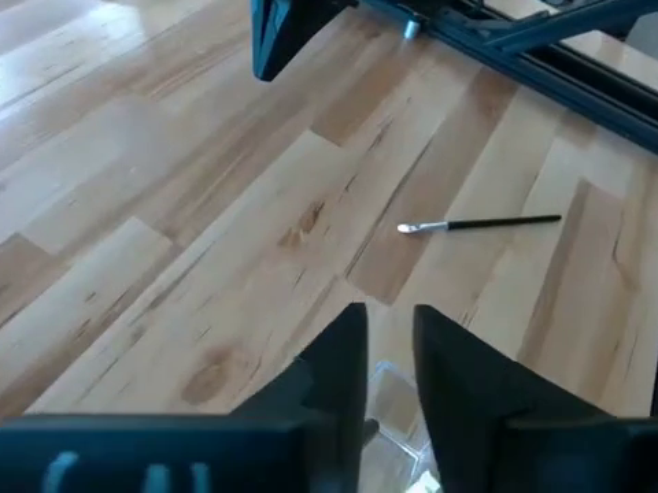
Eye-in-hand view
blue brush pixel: not in this picture
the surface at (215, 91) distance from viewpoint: 0.377 meters
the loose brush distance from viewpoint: 0.344 meters
